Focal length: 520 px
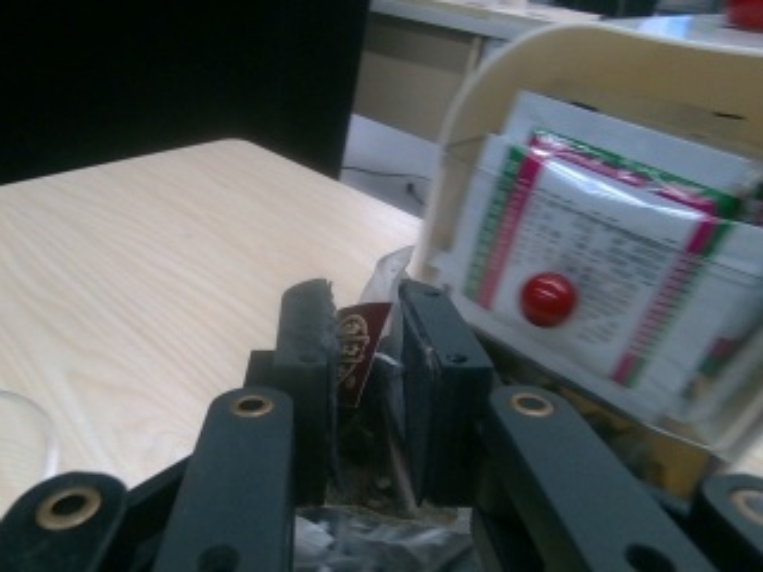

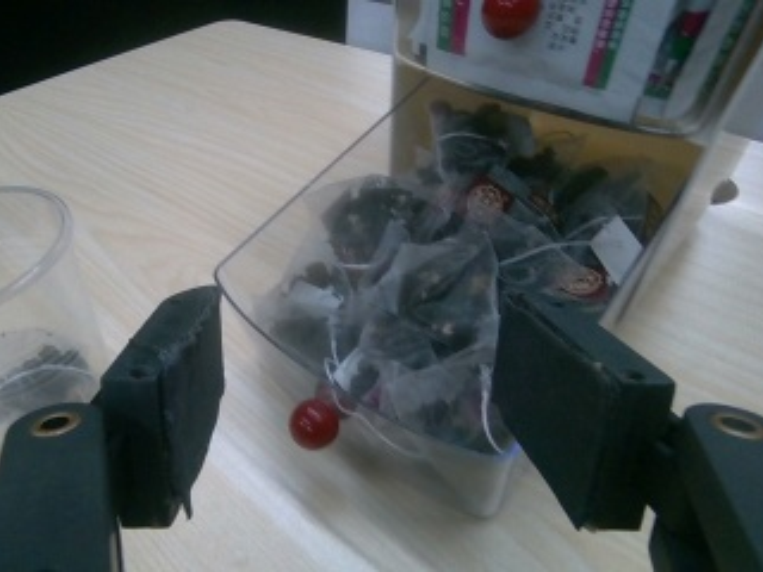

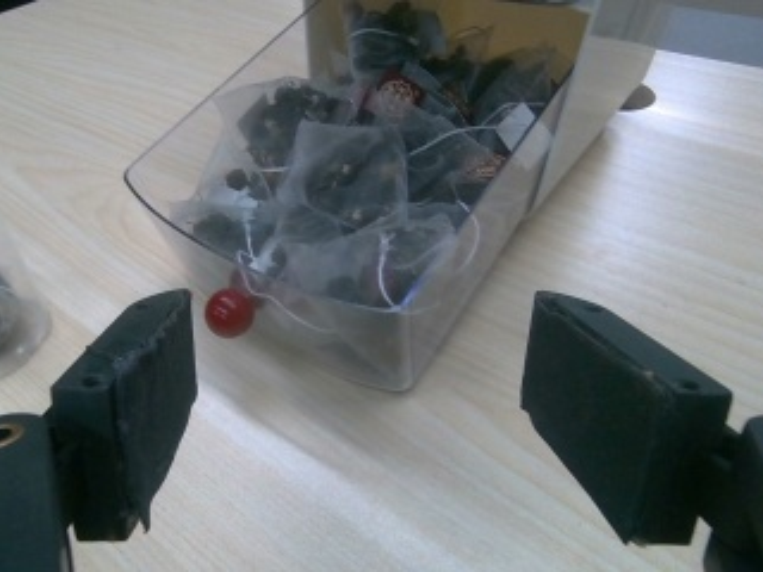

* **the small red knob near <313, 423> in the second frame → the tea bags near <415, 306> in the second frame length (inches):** 2
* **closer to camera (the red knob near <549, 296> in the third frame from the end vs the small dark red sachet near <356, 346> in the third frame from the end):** small dark red sachet
